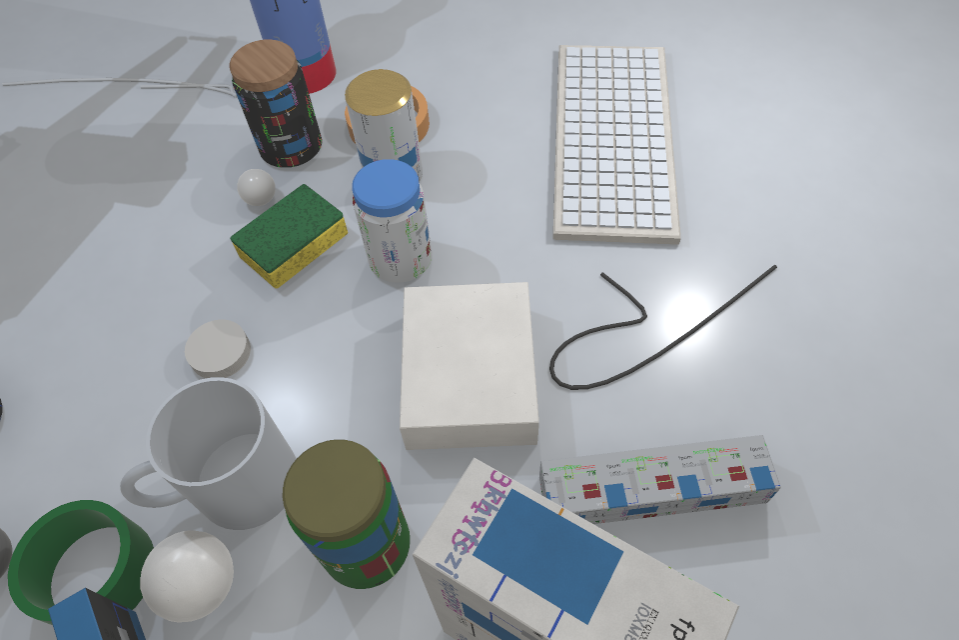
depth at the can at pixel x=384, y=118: 72.0 centimeters
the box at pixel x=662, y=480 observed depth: 59.2 centimeters
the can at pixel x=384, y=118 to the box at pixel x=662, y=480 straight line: 42.3 centimeters
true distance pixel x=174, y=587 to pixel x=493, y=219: 46.1 centimeters
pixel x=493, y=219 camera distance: 79.3 centimeters
